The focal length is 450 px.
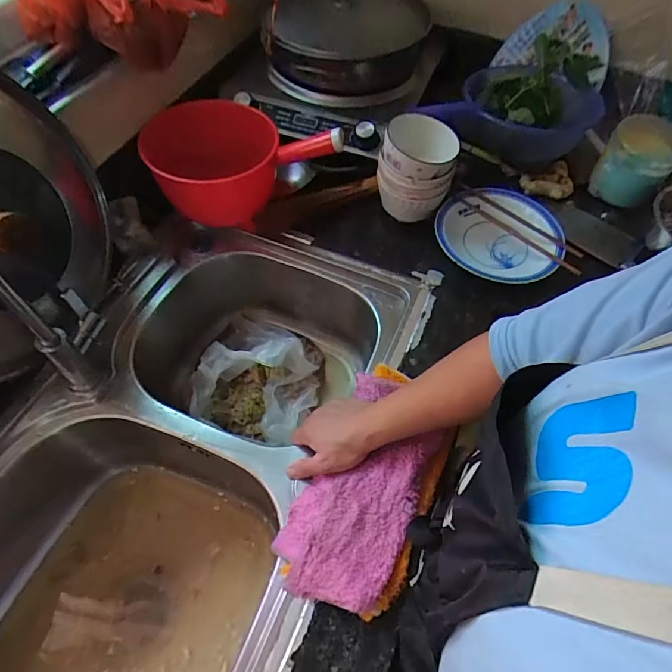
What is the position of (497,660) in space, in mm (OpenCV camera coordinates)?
(79, 159, 213)

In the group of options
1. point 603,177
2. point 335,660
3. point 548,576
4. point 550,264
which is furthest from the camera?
point 603,177

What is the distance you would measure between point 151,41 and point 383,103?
1.228 ft

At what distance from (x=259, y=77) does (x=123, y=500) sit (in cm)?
72.6

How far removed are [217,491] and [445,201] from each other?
0.591m

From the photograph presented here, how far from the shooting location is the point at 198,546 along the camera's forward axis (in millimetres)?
660

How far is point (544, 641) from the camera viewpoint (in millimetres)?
186

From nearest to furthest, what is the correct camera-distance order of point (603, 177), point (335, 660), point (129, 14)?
point (335, 660), point (129, 14), point (603, 177)

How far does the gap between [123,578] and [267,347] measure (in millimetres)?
378

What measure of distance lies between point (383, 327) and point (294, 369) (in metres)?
0.179

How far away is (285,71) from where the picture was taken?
0.776 m

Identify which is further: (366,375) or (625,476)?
(366,375)

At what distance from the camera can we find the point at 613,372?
0.247m

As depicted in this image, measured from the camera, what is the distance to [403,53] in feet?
2.430

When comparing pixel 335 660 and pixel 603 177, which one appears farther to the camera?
pixel 603 177

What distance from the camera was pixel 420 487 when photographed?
19.46 inches

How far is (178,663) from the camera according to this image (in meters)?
0.578

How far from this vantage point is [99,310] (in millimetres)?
636

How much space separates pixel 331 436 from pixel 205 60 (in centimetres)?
67.7

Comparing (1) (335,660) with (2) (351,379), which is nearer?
(1) (335,660)

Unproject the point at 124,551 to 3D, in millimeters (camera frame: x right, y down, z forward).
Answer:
(-299, 308, 653)

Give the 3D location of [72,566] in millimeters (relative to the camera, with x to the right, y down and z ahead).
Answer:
(-362, 320, 638)

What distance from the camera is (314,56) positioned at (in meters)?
0.714
